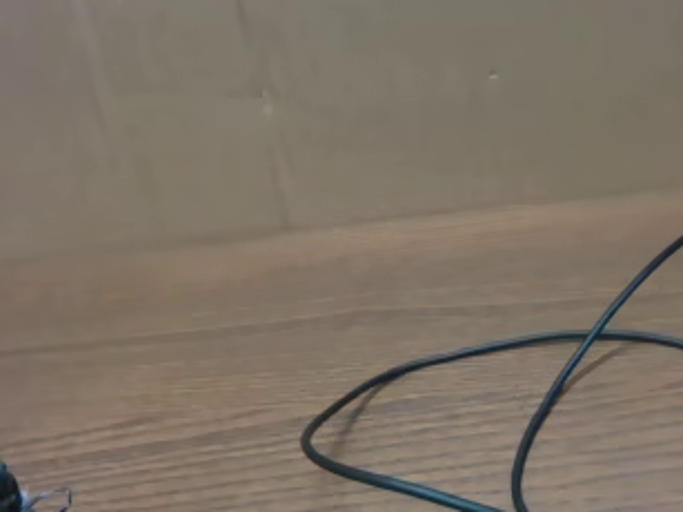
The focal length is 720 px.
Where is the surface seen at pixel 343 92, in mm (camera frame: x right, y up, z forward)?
(3, 137, 603)

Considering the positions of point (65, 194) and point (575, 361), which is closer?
point (575, 361)

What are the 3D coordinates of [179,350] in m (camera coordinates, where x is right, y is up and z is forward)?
(-0.110, -0.065, 0.509)

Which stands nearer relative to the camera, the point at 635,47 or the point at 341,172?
the point at 635,47

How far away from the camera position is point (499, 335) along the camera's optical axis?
0.447 meters

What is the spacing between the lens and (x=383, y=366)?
0.443 metres

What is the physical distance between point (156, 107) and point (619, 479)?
1.583 feet

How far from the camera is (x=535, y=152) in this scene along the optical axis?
59.7 centimetres

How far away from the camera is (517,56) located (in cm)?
56.7

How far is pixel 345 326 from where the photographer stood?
0.495m

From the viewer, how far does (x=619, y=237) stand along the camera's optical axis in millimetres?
530

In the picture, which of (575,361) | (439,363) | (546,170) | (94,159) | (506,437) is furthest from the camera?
(94,159)

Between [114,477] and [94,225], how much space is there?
13.59 inches

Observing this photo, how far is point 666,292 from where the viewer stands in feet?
1.478

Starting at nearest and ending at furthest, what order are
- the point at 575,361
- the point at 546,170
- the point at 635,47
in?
the point at 575,361 < the point at 635,47 < the point at 546,170

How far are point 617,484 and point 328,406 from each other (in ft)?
0.546

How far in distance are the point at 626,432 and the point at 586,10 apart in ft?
1.127

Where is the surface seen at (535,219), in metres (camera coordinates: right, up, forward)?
(0.161, 0.030, 0.586)

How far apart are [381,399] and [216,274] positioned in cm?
23.8

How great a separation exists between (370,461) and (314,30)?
0.362m

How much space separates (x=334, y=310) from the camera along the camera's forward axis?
517 mm

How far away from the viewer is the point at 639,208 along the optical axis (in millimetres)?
565

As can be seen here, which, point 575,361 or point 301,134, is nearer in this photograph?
point 575,361
